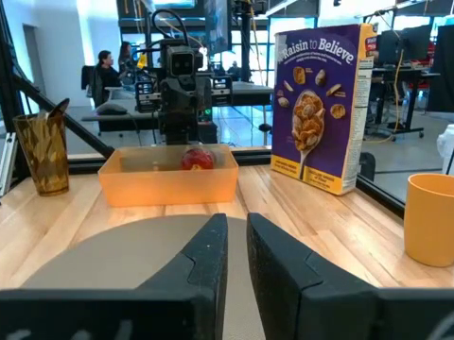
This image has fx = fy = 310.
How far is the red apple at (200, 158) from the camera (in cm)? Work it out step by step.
Actual size: about 7.1 cm
Edge pixels: (182, 158), (215, 158)
Size in pixels = 215 - 182 = 33 px
Depth = focal length * actual size / size in pixels = 310 * 7.1 / 33 = 66.7 cm
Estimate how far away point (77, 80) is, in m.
5.049
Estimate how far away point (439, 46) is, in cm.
419.8
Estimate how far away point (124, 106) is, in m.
1.241
